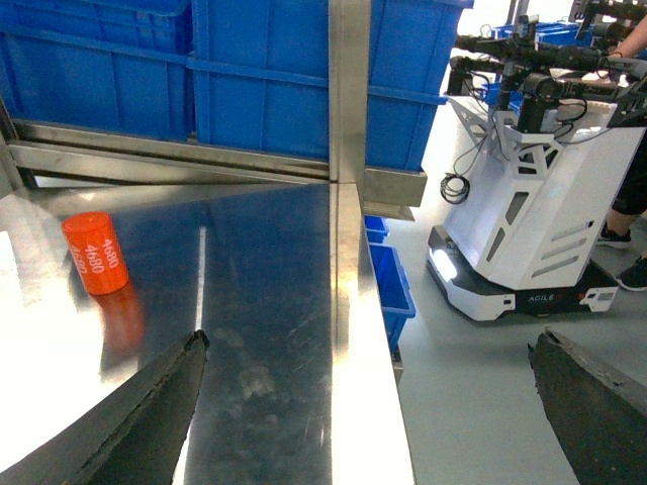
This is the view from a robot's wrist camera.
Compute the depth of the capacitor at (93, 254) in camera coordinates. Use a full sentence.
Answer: The camera sees the capacitor at (93, 254) at a depth of 0.427 m.
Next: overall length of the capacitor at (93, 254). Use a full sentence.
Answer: A ruler laid along the capacitor at (93, 254) would read about 0.092 m.
